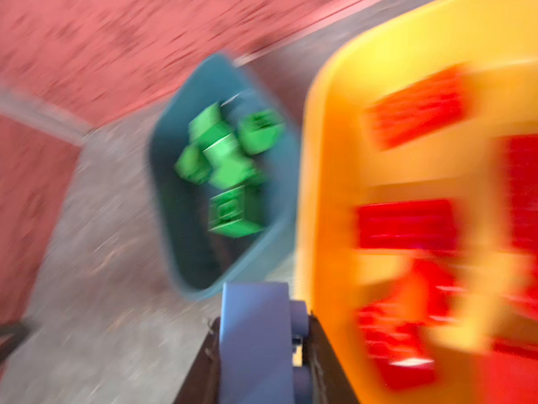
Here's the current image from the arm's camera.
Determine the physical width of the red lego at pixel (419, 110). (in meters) Something like 0.04 meters.
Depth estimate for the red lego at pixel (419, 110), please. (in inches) 8 inches.
